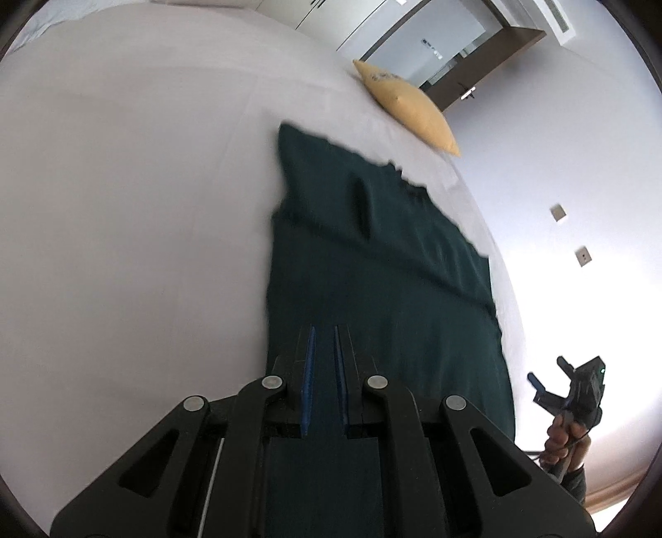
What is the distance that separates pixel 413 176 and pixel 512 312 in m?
0.45

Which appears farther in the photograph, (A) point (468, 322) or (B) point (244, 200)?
(A) point (468, 322)

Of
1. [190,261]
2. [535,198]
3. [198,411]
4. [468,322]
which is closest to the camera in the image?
[198,411]

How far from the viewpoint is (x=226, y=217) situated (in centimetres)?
20.1

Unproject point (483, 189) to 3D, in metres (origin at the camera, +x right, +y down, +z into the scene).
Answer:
(1.298, -0.652, 1.724)

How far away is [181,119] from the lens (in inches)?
8.65

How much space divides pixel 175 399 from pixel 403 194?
1.373 ft

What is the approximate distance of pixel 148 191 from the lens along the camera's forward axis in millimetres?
169

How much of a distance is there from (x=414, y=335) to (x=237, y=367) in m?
0.19

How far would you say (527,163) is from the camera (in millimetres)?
1425

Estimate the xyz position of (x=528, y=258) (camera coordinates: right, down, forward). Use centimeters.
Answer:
(144.1, -7.7, 139.4)

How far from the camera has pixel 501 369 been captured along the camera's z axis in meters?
0.37

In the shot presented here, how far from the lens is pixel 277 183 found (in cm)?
25.5

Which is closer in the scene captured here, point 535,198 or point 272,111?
point 272,111

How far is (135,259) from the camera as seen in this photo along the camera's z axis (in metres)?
0.14

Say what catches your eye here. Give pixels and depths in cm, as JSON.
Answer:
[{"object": "white bed", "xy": [124, 207], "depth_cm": 15.1}, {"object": "sweater", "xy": [385, 265], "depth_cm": 28.6}]

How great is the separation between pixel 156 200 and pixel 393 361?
0.826 feet

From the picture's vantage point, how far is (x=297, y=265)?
215mm
